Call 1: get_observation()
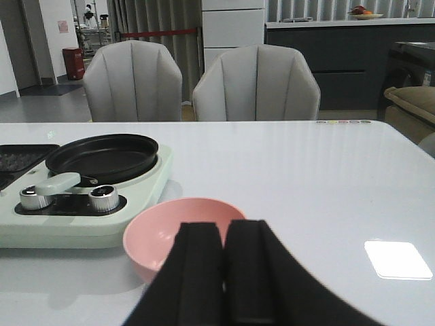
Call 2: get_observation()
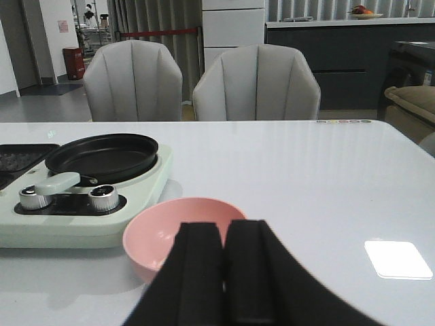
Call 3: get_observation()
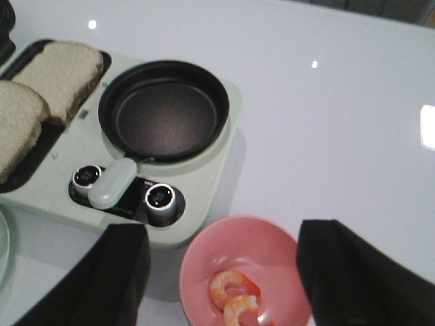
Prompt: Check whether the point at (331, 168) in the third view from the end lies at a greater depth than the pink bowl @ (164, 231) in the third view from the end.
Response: yes

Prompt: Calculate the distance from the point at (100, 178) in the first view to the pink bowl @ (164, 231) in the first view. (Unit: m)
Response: 0.123 meters

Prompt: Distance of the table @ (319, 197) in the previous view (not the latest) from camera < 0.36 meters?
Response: no

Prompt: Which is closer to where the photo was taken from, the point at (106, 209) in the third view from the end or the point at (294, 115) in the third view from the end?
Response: the point at (106, 209) in the third view from the end

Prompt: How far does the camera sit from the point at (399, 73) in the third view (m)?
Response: 0.591 meters

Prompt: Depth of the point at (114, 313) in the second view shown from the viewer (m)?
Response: 0.329 meters

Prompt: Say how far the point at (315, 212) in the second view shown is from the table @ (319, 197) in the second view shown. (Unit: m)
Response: 0.047 meters

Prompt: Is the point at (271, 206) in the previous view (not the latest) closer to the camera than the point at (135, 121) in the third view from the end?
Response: yes

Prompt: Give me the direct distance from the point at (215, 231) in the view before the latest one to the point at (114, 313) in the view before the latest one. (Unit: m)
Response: 0.279 meters

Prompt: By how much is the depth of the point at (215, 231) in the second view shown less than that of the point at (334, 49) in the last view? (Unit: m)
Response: 0.521 meters

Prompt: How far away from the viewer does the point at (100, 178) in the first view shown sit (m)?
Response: 0.446 meters

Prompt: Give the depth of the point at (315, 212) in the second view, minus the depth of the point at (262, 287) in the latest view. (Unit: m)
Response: 0.115 meters

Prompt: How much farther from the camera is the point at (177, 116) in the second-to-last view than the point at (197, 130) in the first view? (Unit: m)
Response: 0.874 meters

